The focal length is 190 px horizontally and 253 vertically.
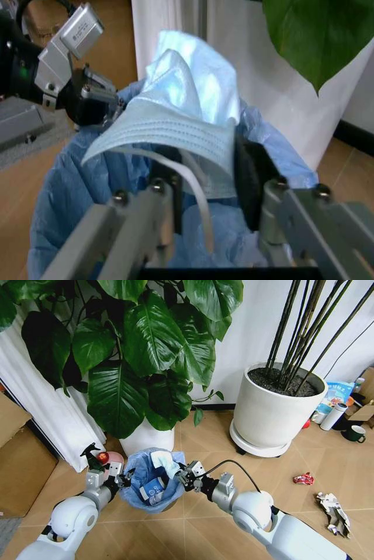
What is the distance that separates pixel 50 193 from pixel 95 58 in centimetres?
66.8

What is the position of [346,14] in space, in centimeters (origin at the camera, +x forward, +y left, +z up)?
(21.2, -18.6, 10.9)

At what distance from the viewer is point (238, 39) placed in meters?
0.37

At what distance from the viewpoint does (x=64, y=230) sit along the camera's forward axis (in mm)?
190

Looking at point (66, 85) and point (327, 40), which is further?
point (327, 40)

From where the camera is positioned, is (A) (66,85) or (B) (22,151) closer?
(A) (66,85)

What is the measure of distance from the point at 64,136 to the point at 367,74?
1198 millimetres

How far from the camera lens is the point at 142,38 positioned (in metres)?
0.67

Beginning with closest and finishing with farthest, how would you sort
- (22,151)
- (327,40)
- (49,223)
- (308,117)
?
1. (49,223)
2. (327,40)
3. (308,117)
4. (22,151)

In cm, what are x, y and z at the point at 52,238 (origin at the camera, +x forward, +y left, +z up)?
(17.1, 12.2, -6.8)

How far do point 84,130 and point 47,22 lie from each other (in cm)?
59.6

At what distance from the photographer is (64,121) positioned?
90.1 cm

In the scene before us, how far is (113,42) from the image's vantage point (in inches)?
30.20

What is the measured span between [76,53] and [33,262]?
0.510 feet

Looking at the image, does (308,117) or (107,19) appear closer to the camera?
(308,117)

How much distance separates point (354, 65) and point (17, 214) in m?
0.93

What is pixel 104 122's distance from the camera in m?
0.24

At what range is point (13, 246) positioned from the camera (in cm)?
51.8

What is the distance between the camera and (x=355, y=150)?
697 millimetres

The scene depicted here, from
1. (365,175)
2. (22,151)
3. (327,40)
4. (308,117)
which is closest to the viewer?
(327,40)

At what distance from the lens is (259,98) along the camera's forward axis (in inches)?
15.27

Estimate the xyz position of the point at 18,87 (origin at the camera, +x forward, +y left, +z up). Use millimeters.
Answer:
(190, 170, 41)

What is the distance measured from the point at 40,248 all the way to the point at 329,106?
489mm
